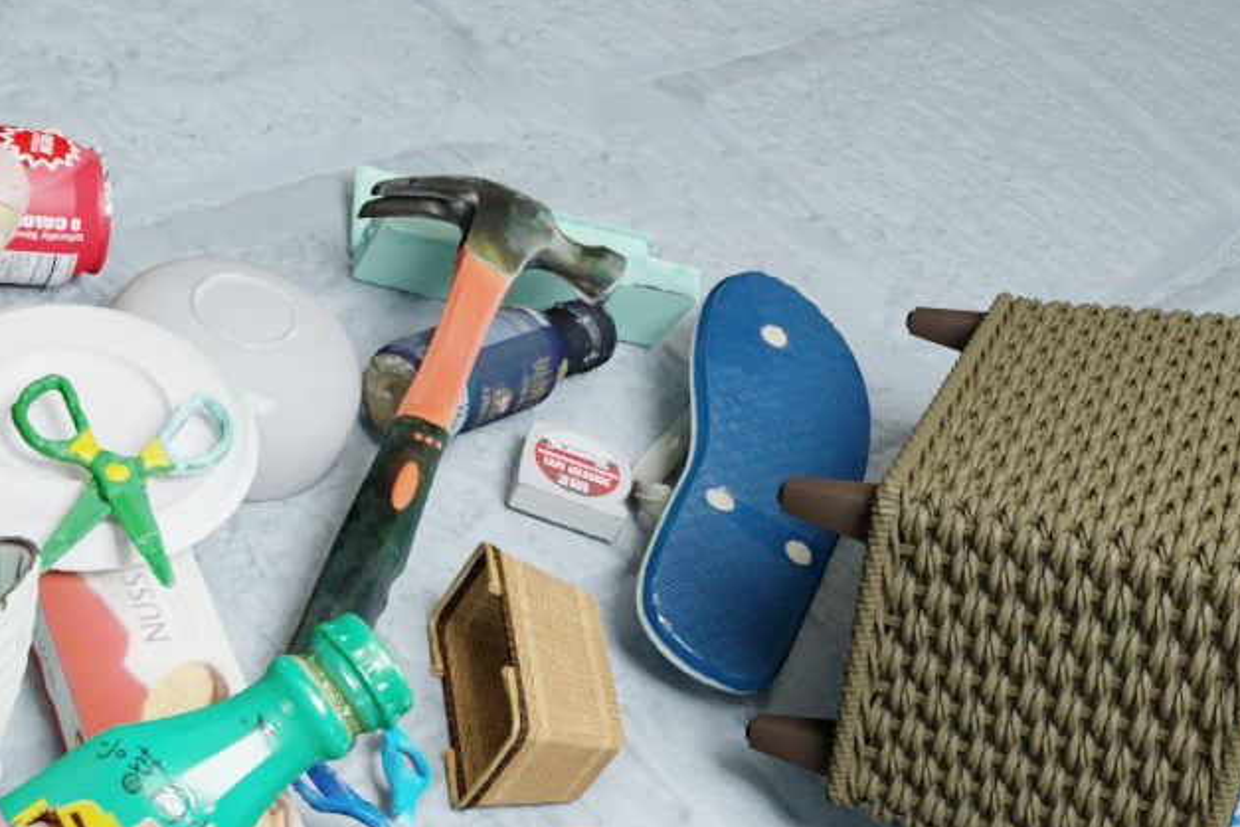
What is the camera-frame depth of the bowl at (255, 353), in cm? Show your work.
Edges: (163, 262), (319, 481)
Physical span across the view ≈ 13.0 cm
Span in the image = sqrt((319 - 163)^2 + (481 - 262)^2) = 269 px
Focal length ≈ 1810 px
Distance from the camera = focal length * physical span / span in the image = 1810 * 13.0 / 269 = 87.5 cm
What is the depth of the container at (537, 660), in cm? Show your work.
Edges: (491, 543), (491, 807)
Physical span across the view ≈ 11.8 cm
Span in the image = 807 - 543 = 264 px
Distance from the camera = focal length * physical span / span in the image = 1810 * 11.8 / 264 = 80.9 cm
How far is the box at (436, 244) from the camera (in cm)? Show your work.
Edges: (349, 215), (699, 301)
Physical span across the view ≈ 20.3 cm
Span in the image = sqrt((699 - 349)^2 + (301 - 215)^2) = 360 px
Distance from the camera = focal length * physical span / span in the image = 1810 * 20.3 / 360 = 102.1 cm
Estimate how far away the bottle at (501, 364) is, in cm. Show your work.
Edges: (362, 405), (616, 332)
Physical span across the view ≈ 13.9 cm
Span in the image = sqrt((616 - 362)^2 + (405 - 332)^2) = 264 px
Distance from the camera = focal length * physical span / span in the image = 1810 * 13.9 / 264 = 95.3 cm
